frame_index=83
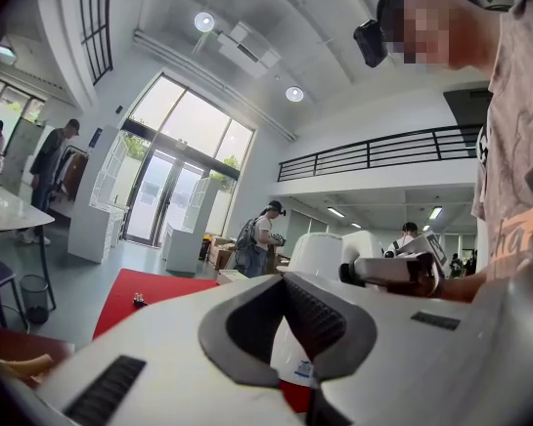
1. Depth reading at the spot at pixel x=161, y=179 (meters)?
Close to 3.1 m.
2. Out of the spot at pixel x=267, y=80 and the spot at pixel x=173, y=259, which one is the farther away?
Looks like the spot at pixel x=267, y=80.
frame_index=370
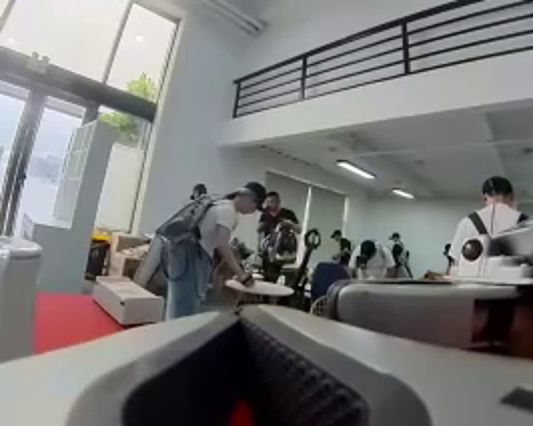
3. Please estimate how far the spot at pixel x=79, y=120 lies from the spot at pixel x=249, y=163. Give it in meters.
roughly 2.8 m
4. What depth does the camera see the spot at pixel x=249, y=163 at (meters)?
Around 5.1 m.
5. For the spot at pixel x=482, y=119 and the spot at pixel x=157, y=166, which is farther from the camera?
The spot at pixel x=157, y=166 lies farther out.
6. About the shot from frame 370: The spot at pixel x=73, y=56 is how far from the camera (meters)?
Around 3.1 m.
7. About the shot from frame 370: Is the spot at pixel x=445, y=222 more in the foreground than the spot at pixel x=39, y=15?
no
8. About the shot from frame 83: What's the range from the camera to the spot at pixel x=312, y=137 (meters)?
It's about 4.1 m away.
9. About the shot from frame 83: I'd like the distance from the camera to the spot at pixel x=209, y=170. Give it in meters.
Depth: 3.7 m.
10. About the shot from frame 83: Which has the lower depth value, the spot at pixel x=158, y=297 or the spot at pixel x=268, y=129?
the spot at pixel x=158, y=297
